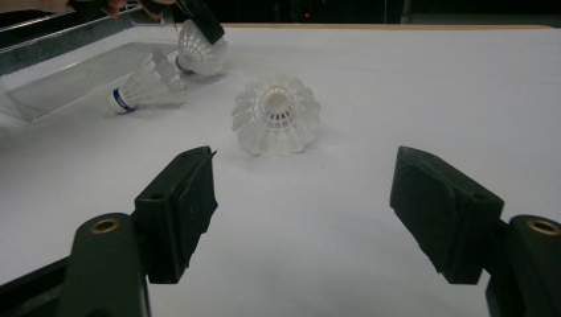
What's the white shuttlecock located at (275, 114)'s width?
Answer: 6.3 cm
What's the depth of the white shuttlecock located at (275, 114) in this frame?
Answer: 22.4 cm
